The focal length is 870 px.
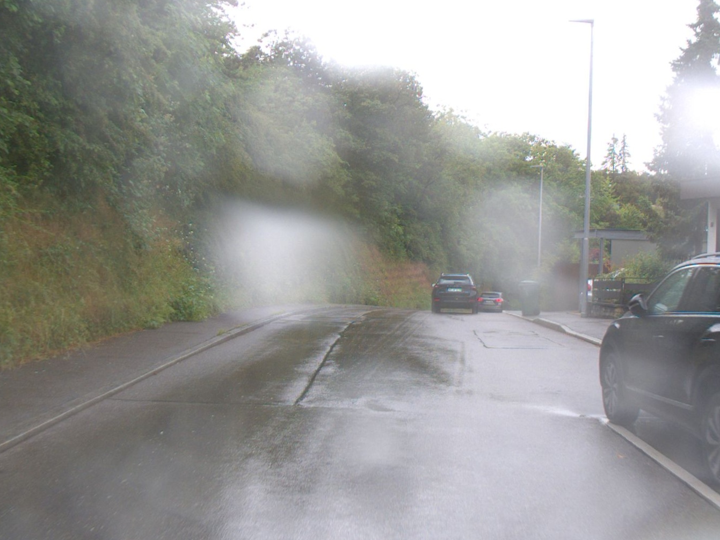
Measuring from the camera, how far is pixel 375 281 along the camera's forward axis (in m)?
56.8

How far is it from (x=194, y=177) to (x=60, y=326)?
9.85 metres

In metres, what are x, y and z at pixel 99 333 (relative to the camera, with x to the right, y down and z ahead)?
(-4.15, 0.96, 13.94)

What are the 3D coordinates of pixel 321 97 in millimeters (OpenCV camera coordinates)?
(-2255, -9616, 50616)

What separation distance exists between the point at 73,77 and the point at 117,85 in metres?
2.48

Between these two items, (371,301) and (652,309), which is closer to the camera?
(652,309)

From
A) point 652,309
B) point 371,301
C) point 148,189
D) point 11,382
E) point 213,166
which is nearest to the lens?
point 652,309

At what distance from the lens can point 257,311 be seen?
24.6 metres

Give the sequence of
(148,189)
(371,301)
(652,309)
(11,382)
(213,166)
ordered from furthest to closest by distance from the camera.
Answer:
(371,301)
(213,166)
(148,189)
(11,382)
(652,309)

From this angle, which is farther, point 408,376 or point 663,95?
point 663,95

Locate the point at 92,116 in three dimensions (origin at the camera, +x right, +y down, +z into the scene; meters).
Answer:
(-4.27, -2.34, 13.89)

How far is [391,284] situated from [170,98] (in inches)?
1645

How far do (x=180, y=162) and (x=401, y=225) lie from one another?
161 ft

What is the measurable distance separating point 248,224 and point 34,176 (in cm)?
1750

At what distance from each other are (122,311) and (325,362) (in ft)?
13.9

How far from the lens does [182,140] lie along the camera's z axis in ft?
68.4

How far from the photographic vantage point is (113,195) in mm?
15942

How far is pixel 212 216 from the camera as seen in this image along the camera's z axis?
24.5m

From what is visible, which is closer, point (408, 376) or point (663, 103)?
point (408, 376)

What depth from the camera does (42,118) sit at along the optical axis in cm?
1282

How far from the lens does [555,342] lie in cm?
1696

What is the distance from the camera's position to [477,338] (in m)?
17.9

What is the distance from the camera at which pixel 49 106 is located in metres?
13.1
